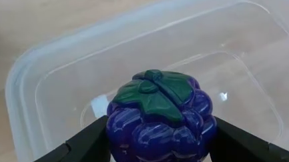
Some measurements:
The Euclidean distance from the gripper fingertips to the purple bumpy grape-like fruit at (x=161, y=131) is 4 centimeters.
